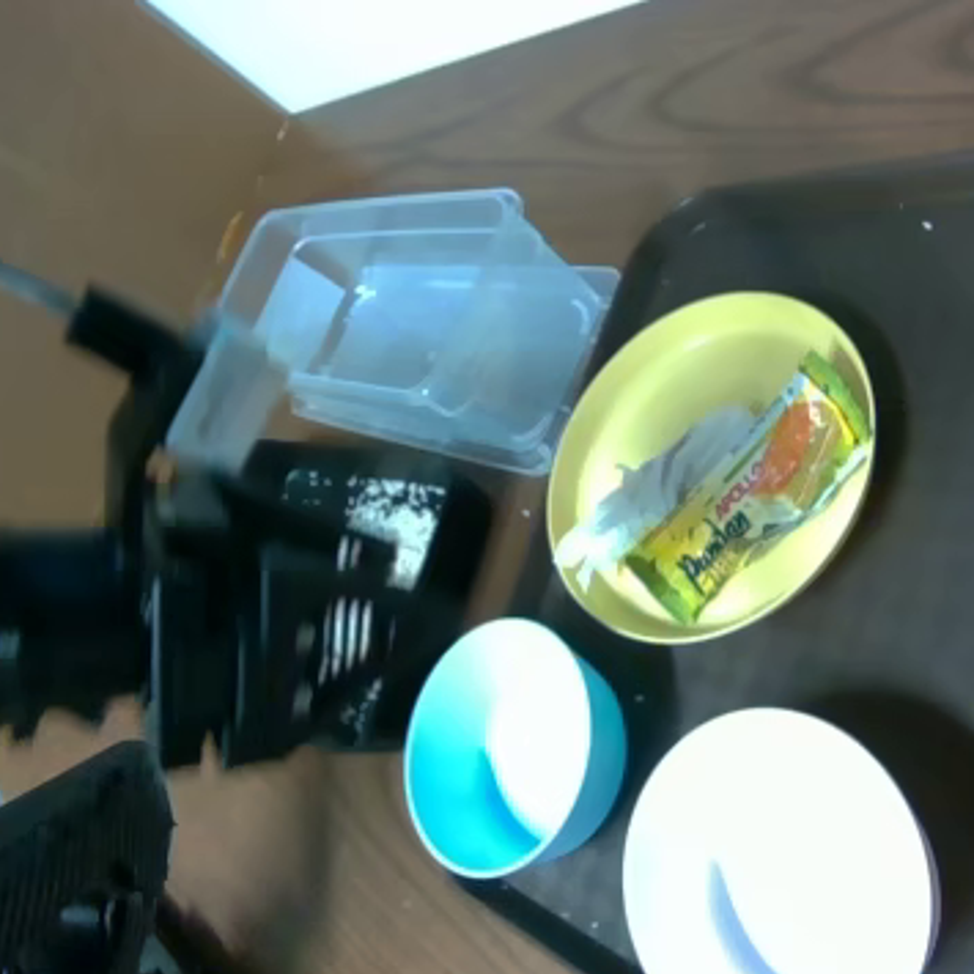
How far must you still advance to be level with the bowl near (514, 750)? 293 millimeters.
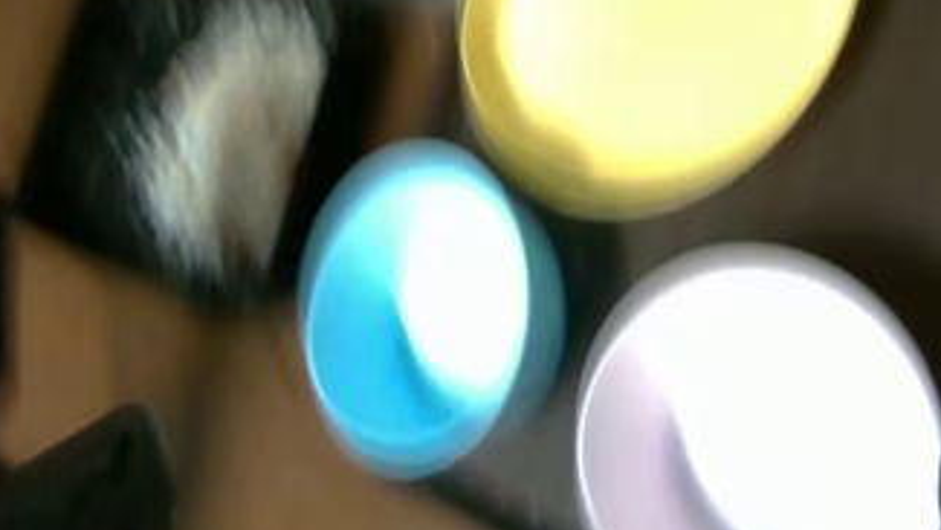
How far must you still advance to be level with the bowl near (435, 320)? 280 millimeters.
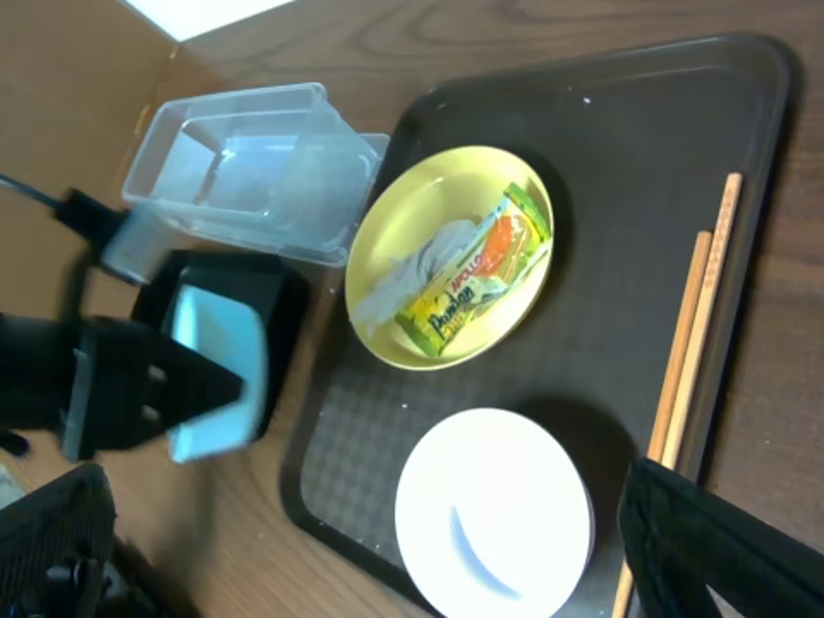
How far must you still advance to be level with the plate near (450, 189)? 385 millimeters.
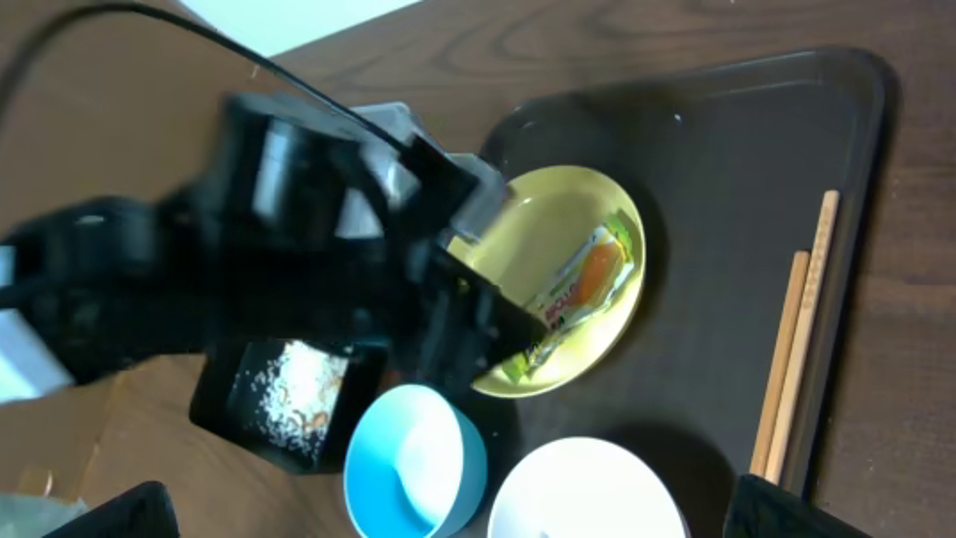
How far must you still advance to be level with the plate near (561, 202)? 375 millimeters.
